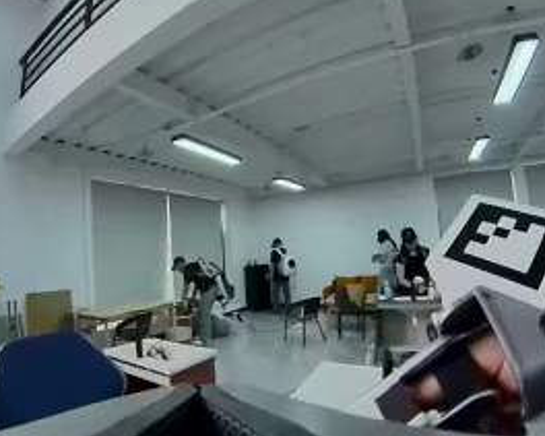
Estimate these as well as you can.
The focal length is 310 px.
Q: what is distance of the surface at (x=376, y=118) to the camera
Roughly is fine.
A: 12 ft
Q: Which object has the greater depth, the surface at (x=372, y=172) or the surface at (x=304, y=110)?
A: the surface at (x=372, y=172)
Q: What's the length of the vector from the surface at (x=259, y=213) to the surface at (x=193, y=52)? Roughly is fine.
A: 13 ft
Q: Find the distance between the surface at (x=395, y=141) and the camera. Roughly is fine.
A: 15 ft
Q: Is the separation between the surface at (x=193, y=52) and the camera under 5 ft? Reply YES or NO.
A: NO
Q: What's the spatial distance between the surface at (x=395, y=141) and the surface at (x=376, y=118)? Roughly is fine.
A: 3 ft
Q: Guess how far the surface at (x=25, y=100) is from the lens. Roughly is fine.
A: 8 ft
